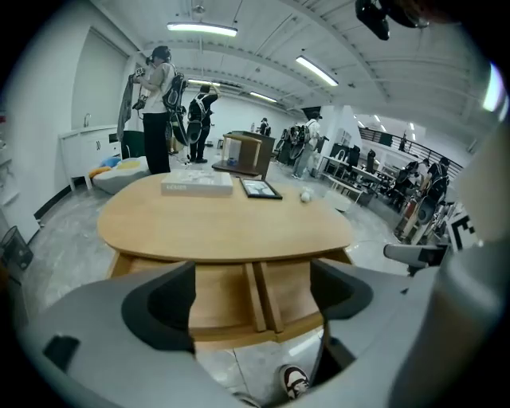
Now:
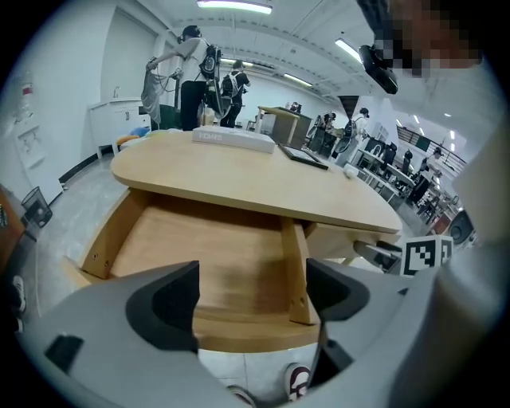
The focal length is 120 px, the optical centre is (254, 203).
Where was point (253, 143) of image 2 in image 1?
[213, 190]
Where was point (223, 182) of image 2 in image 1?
[188, 243]
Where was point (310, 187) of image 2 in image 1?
[258, 229]
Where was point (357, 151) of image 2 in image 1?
[322, 158]
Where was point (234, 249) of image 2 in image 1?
[206, 285]
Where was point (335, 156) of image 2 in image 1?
[303, 166]
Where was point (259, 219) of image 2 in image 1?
hidden
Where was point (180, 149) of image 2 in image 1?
[152, 206]
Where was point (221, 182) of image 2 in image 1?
[187, 243]
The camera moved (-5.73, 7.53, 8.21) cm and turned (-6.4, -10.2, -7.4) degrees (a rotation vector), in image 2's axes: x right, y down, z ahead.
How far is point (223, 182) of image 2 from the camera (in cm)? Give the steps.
Same point in image 1: (188, 243)
Lens distortion: too large to triangulate
Estimated depth ≈ 18.1 cm
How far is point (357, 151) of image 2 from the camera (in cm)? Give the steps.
Same point in image 1: (322, 158)
Lens distortion: too large to triangulate
Estimated depth ≈ 268.2 cm
